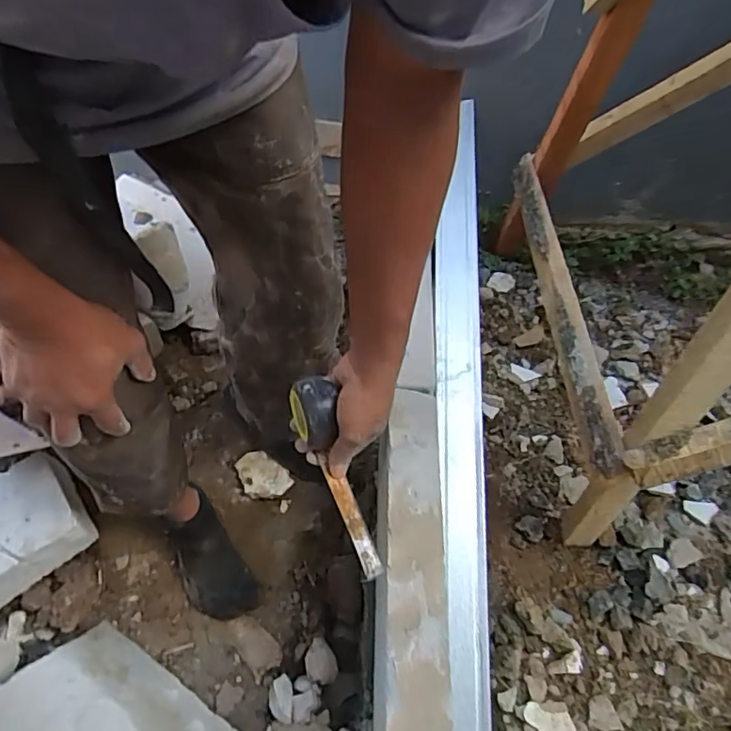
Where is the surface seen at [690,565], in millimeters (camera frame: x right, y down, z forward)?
(551, 341, 910)

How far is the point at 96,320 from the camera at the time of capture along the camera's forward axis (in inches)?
17.87

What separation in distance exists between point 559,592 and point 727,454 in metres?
0.377

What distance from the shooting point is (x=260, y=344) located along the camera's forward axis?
2.228 ft

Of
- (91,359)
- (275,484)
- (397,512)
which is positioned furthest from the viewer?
(275,484)

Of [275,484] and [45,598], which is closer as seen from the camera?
[45,598]

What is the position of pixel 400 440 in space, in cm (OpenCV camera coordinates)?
(5.1, 11.0, 79.5)

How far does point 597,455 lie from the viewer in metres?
0.753

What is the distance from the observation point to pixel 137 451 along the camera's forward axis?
0.602 meters

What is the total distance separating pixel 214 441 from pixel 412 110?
74.9 cm

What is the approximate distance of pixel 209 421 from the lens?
102.0 cm

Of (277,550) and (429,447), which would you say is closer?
(429,447)

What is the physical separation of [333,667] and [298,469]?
14.29 inches

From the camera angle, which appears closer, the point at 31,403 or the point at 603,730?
the point at 31,403

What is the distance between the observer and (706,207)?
1211 mm

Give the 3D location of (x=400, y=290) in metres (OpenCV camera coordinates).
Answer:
(0.031, -0.066, 0.482)

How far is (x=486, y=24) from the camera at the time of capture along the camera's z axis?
0.995 ft

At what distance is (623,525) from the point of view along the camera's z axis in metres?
0.929

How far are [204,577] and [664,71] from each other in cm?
113.1

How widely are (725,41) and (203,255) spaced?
96.9 cm

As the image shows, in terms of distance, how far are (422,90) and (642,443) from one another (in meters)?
0.542

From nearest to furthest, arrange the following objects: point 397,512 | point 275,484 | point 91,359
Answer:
point 91,359 → point 397,512 → point 275,484

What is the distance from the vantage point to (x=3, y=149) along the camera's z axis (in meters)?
0.404
